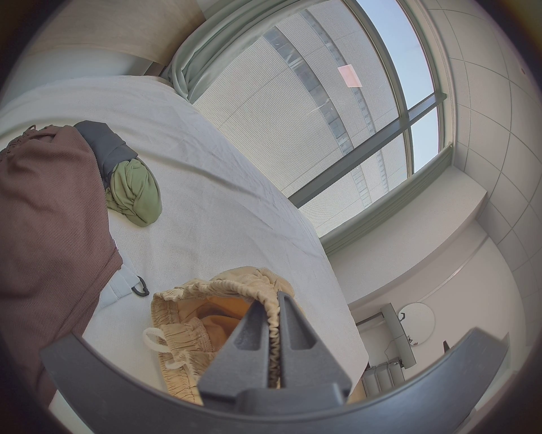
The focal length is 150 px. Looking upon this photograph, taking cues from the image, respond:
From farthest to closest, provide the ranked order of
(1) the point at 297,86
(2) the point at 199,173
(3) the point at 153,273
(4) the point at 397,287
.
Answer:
(4) the point at 397,287, (1) the point at 297,86, (2) the point at 199,173, (3) the point at 153,273

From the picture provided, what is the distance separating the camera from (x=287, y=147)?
1226 mm

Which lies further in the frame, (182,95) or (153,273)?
(182,95)

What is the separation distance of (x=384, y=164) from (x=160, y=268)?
201.4 centimetres

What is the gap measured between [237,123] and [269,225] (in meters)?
0.886

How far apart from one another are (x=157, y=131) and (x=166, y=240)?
37.6 cm

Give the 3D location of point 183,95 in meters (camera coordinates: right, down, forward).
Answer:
(-0.554, -0.780, 0.681)

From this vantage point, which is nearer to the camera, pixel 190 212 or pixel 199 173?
pixel 190 212

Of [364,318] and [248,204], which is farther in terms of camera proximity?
[364,318]

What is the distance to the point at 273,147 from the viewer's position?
1.210 metres

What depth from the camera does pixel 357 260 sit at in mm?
1791

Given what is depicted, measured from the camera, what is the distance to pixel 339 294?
94.6cm

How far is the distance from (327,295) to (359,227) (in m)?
1.379

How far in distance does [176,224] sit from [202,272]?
11.2 centimetres

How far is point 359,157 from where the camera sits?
4.094 feet

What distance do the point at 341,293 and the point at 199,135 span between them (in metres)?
1.424

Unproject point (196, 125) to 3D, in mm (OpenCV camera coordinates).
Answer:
(-384, -479, 637)

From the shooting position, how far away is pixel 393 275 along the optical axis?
4.627 feet

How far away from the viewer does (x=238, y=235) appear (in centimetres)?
42.6

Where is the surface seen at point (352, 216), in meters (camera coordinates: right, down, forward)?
(1.095, -0.009, 1.785)

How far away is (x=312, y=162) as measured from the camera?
136.8 cm

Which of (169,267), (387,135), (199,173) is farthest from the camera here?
(387,135)

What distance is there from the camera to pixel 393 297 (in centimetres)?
159.4
